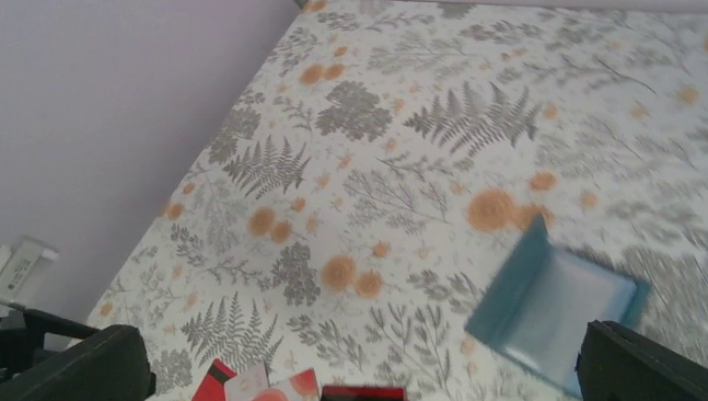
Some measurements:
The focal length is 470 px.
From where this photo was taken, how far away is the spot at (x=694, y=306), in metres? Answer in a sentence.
From the viewpoint of this photo, the spot at (x=694, y=306) is 0.344 m away.
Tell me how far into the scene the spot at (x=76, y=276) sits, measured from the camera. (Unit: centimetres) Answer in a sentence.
Seen from the camera, the spot at (x=76, y=276) lies at a depth of 71.8 cm.
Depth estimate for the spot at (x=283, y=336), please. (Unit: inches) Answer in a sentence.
Seen from the camera, the spot at (x=283, y=336) lies at a depth of 19.9 in.
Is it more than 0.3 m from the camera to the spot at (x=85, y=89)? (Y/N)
Y
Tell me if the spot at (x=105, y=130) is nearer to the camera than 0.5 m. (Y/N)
N
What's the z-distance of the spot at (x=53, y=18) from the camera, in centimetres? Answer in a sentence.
The distance between the lens and the spot at (x=53, y=18) is 58.5 cm.
